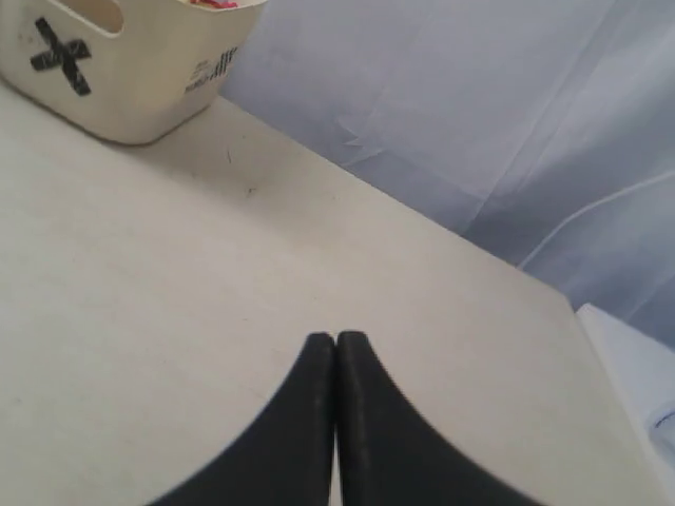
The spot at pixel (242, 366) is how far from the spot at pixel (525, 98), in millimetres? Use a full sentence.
distance from the spot at pixel (525, 98) to the spot at pixel (242, 366) is roughly 560 millimetres
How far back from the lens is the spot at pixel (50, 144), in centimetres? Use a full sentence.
From where the picture was taken, the spot at pixel (50, 144) is about 42.1 centimetres away.
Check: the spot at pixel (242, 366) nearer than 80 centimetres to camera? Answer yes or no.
Yes
